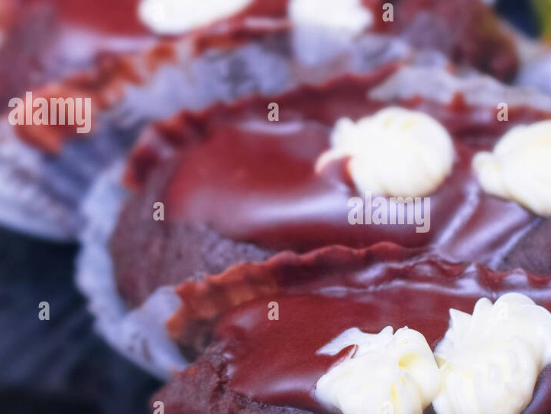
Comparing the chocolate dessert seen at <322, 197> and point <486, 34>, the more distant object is point <486, 34>.
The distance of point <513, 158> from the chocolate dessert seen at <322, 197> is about 2 centimetres.
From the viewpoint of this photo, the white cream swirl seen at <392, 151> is 17 centimetres away.
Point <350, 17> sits 20 centimetres from the camera.
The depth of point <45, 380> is 19 centimetres.
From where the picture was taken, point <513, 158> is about 17 centimetres away.
